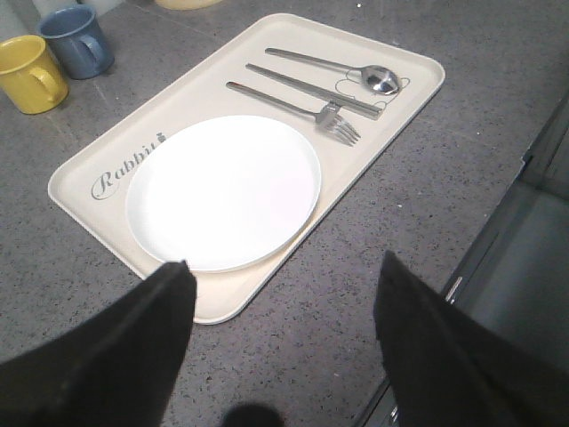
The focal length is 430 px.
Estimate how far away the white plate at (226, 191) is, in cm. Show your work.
Actual span ≈ 18.1 cm
Edges: (131, 231), (315, 155)
Span in the image = √((315 − 131)² + (231 − 155)²) = 199 px
Depth = focal length × actual span ÷ span in the image = 430 × 18.1 ÷ 199 = 39.1 cm
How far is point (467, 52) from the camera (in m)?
0.51
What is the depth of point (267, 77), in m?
0.53
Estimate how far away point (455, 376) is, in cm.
7.8
